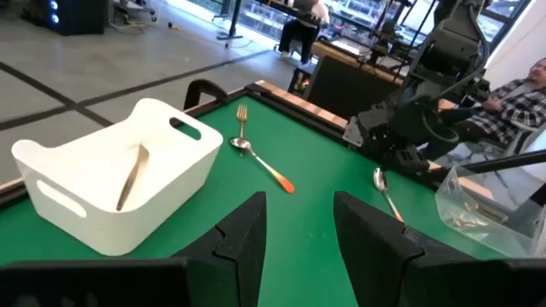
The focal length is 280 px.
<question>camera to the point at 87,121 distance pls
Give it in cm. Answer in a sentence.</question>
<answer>From the viewpoint of this photo, the point at 87,121 is 177 cm away.</answer>
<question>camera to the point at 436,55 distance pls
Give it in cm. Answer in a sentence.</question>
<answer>From the viewpoint of this photo, the point at 436,55 is 41 cm away.</answer>
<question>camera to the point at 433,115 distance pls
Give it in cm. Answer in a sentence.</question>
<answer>From the viewpoint of this photo, the point at 433,115 is 41 cm away.</answer>
